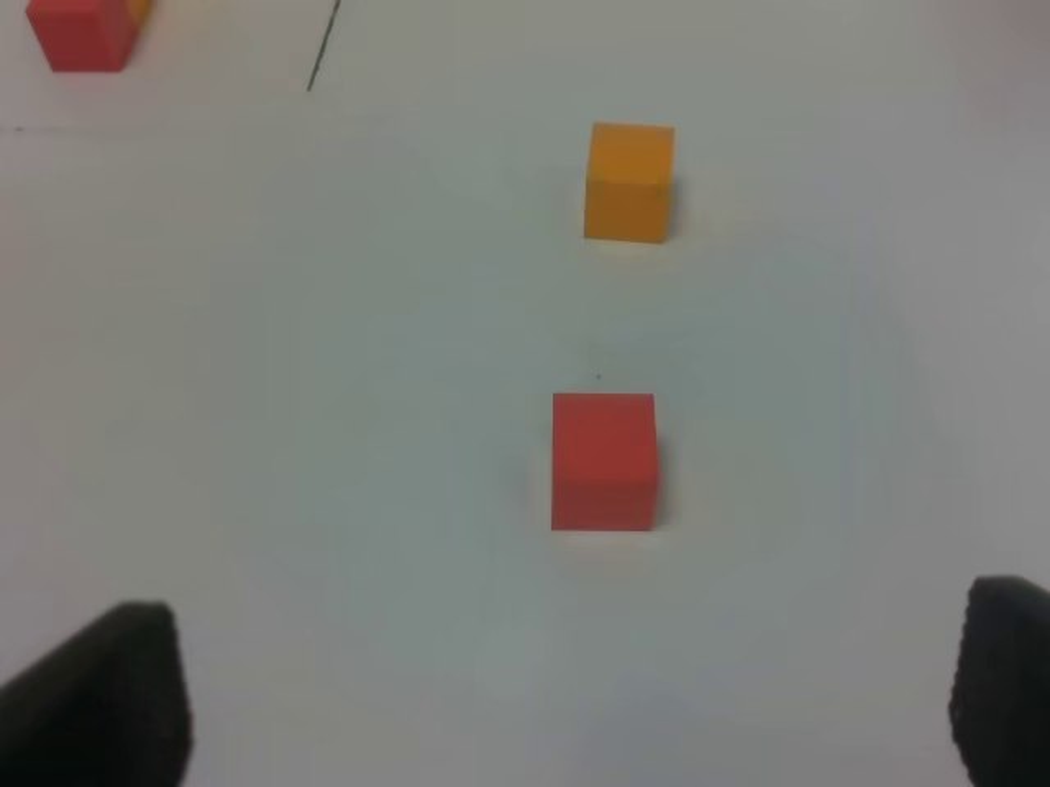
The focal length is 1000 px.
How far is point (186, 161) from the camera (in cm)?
53.3
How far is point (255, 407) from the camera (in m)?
0.434
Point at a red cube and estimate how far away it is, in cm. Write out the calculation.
Location: (601, 459)
Opposite edges: (606, 394), (606, 530)
Size in pixels = 530 - 394 = 136 px
True size ~ 5.4 cm
Depth = focal length * true size / size in pixels = 1000 * 5.4 / 136 = 39.7 cm
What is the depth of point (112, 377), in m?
0.442
